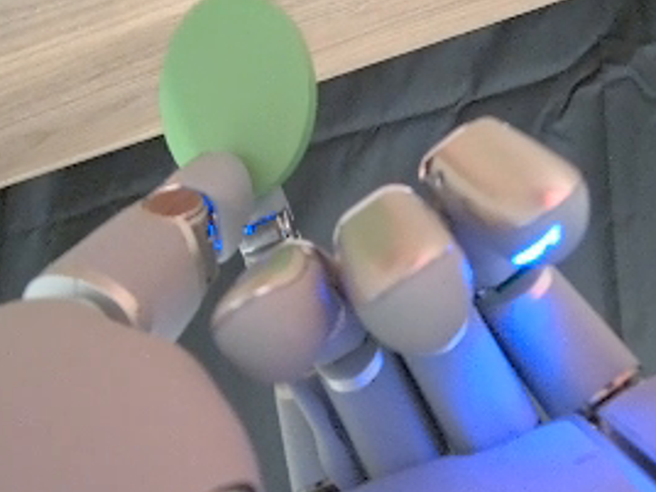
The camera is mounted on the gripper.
Operator: Which of the spot at pixel <551, 50> or the spot at pixel <94, 194> is the shorter distance from the camera? Answer in a sentence.
Robot: Depth-wise, of the spot at pixel <551, 50> and the spot at pixel <94, 194>, the nearer is the spot at pixel <551, 50>.
Operator: Can you measure the spot at pixel <62, 152> to the spot at pixel <534, 135>? Answer in a sentence.
Robot: As the crow flies, the spot at pixel <62, 152> to the spot at pixel <534, 135> is 474 millimetres.
Operator: I wonder if the spot at pixel <640, 77> is further away from the camera than the spot at pixel <62, 152>. Return a boolean.
Robot: false
Operator: Please estimate how far the spot at pixel <551, 50> lies from the spot at pixel <640, 77>. Answer in a sentence.
Robot: The actual distance between the spot at pixel <551, 50> and the spot at pixel <640, 77> is close to 76 millimetres.
